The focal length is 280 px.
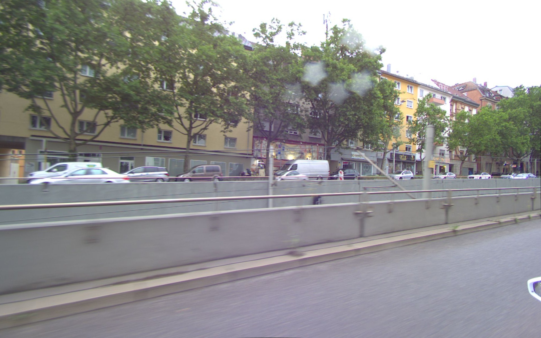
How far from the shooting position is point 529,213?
9.69m

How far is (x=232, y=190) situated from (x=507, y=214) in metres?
10.9

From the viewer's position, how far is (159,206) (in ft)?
40.3

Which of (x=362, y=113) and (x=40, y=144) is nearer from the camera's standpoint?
(x=40, y=144)

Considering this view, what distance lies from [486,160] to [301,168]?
6183cm

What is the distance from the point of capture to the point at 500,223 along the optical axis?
822cm

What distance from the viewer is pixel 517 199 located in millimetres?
10555

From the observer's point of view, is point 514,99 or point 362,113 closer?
point 362,113

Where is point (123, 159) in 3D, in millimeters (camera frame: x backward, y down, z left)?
(-30479, -1177, 16384)

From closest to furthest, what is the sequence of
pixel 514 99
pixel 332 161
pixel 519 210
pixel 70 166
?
pixel 519 210 < pixel 70 166 < pixel 332 161 < pixel 514 99

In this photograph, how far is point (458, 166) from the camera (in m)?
53.7

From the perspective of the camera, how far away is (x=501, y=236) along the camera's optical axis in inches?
262

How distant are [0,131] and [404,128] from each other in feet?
189

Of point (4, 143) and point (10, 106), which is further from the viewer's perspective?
point (4, 143)

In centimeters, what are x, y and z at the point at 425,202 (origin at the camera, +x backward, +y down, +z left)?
(-723, 80, -399)

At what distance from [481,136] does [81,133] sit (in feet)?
196

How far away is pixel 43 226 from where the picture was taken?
1021 centimetres

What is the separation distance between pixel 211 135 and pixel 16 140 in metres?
18.8

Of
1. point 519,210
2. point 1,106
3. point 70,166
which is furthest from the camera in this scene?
point 1,106

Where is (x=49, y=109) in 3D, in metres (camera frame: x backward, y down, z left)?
(-23.82, -5.06, 19.13)

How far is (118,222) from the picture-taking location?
450 inches

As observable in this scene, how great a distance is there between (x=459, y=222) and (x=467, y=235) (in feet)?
3.90

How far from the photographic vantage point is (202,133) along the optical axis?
34.9 metres
